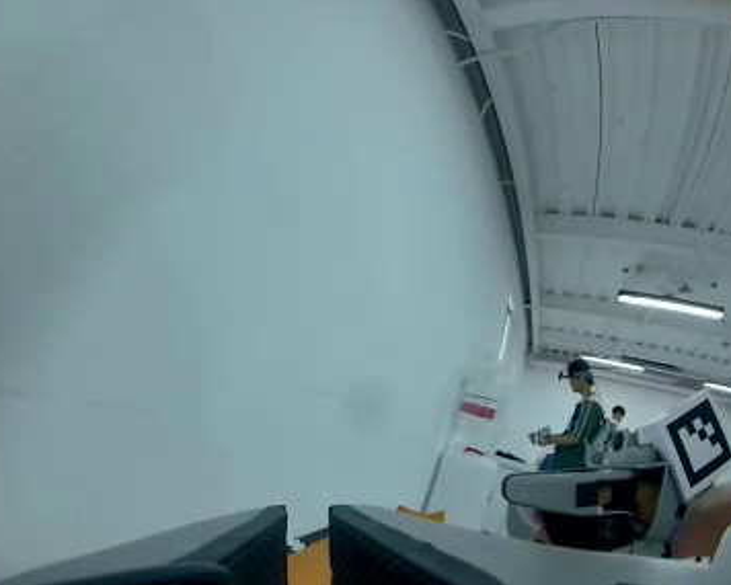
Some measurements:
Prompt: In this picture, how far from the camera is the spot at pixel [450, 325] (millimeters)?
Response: About 1369 millimeters from the camera.

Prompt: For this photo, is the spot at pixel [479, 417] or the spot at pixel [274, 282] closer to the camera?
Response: It looks like the spot at pixel [274, 282] is nearer.

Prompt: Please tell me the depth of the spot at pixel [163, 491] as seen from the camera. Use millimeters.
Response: Roughly 321 millimeters from the viewpoint.

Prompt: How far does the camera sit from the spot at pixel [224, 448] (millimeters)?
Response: Roughly 420 millimeters.

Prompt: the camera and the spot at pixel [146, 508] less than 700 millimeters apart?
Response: yes

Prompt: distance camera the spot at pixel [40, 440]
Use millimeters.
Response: 198 millimeters.

